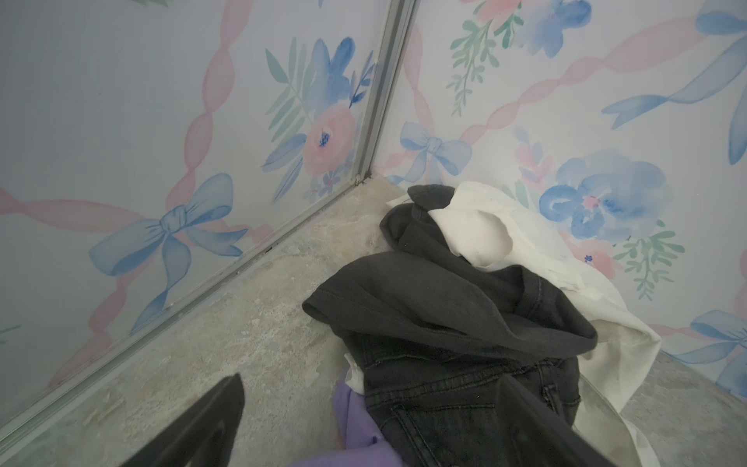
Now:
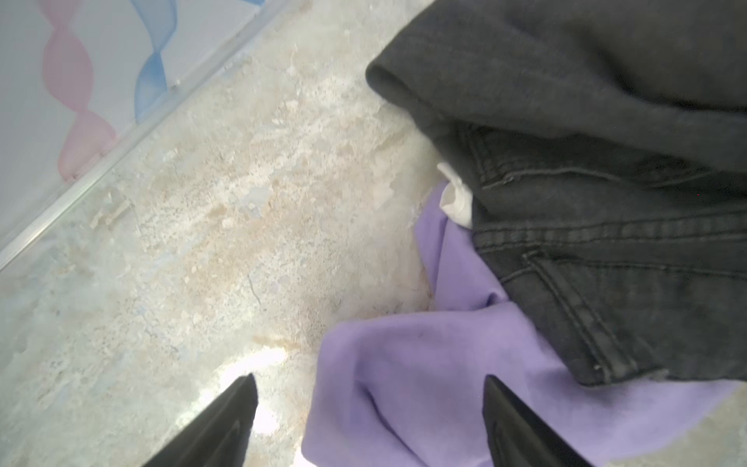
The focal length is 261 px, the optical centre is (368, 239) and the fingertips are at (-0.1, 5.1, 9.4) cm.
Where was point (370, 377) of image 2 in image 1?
out of view
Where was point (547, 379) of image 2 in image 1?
out of view
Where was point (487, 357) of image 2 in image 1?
out of view
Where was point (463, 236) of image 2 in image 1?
[360, 400]
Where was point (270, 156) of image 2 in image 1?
[237, 356]
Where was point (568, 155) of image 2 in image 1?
[404, 347]
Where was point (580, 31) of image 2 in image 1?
[394, 296]
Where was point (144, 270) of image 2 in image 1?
[119, 459]
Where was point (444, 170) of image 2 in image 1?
[347, 358]
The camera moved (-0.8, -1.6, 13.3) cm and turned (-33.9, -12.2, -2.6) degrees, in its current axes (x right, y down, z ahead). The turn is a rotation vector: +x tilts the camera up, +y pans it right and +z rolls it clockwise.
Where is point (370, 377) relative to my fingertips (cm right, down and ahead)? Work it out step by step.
Same point in image 1: out of view, so can't triangulate
Depth by eye ≈ 12.0 cm
Right of the camera ≈ 0.1 cm
Down from the camera ≈ 5.9 cm
From the fingertips = (right, down, depth) − fingertips = (0.1, 5.9, 12.0) − (-0.1, 5.1, 9.4) = (0.2, 0.8, 2.6) cm
Between the fingers? no
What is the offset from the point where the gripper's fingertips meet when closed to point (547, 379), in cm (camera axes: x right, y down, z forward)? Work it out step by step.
Same point in image 1: out of view, so can't triangulate
Depth by eye ≈ 12.0 cm
Right of the camera ≈ 8.3 cm
Down from the camera ≈ 6.0 cm
From the fingertips = (right, down, depth) − fingertips = (8.3, 6.0, 12.0) − (-0.1, 5.1, 9.4) = (8.4, 0.9, 2.6) cm
Between the fingers? no
